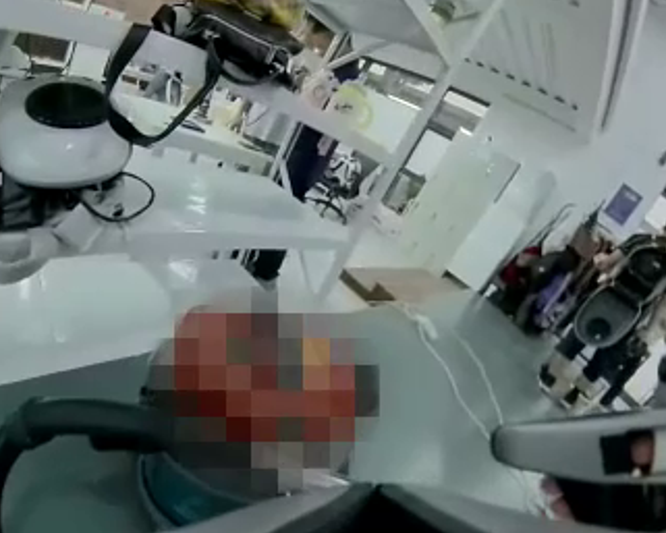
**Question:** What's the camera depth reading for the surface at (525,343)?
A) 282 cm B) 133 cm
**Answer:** A

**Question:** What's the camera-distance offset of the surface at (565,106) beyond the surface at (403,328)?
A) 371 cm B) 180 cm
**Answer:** B

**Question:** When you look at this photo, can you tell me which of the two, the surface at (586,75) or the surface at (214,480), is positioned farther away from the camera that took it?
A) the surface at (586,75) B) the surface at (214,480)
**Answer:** A

